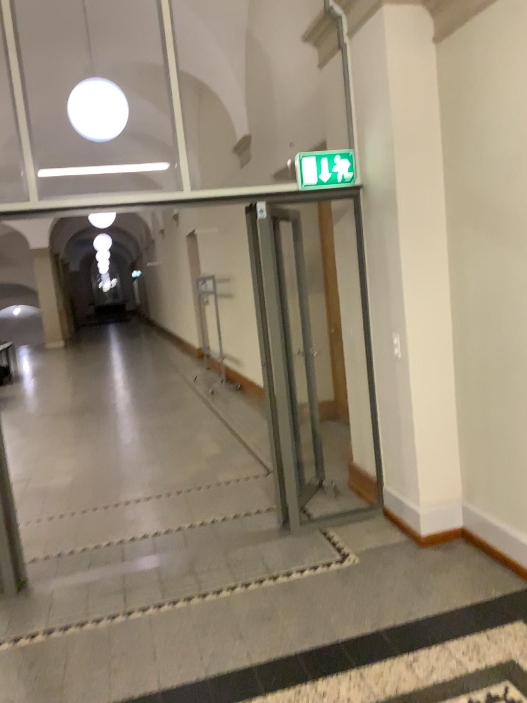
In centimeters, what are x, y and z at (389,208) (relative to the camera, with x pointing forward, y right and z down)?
(331, 73, -77)

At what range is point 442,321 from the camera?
3.34 metres

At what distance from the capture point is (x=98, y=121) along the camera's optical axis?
4738mm

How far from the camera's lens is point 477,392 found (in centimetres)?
320

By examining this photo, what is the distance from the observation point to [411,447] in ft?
11.3

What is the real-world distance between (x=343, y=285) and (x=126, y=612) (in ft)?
7.94

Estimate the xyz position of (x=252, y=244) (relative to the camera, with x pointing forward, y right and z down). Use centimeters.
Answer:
(359, -6, -61)

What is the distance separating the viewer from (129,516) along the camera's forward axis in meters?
4.25

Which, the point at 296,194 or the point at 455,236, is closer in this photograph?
the point at 455,236

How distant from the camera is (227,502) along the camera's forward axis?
4.33 metres

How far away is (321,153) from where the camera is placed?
3768 mm

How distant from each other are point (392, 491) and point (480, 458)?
74 cm

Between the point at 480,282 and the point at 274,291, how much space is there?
124 cm

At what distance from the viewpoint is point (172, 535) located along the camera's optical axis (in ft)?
12.7

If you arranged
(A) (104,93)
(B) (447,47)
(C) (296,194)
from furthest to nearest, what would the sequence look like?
(A) (104,93), (C) (296,194), (B) (447,47)

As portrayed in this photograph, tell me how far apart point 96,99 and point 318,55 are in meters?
2.10

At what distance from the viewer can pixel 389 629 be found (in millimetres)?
2660

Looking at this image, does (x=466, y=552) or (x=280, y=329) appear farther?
(x=280, y=329)

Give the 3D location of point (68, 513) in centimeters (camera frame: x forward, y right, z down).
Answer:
(442, -147, 129)

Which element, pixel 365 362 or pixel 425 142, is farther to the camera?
pixel 365 362

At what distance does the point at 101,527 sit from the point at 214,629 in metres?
1.61

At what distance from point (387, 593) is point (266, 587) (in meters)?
0.63

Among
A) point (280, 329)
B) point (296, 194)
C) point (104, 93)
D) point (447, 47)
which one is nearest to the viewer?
point (447, 47)
